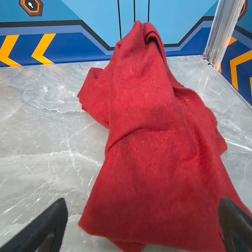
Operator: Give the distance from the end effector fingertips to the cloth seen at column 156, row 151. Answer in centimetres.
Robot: 5.4 cm.
